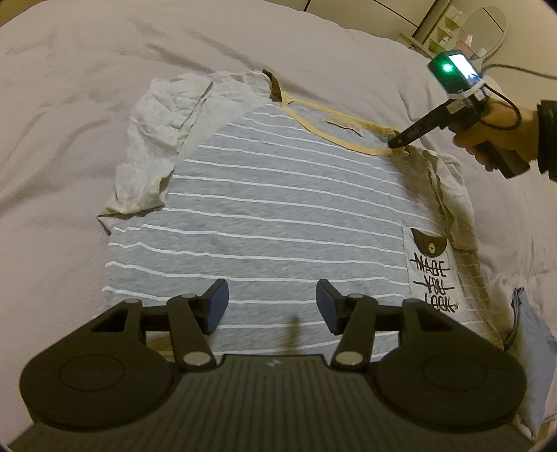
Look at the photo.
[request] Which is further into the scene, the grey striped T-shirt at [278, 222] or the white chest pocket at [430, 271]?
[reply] The white chest pocket
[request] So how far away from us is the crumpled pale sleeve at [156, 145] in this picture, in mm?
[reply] 201 mm
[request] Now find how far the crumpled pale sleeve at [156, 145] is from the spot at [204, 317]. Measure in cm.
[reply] 16.9 cm
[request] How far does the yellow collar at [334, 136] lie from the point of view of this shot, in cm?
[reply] 29.9 cm
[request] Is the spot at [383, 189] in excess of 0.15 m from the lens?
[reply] Yes
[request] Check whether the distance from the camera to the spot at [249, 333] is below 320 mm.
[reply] Yes
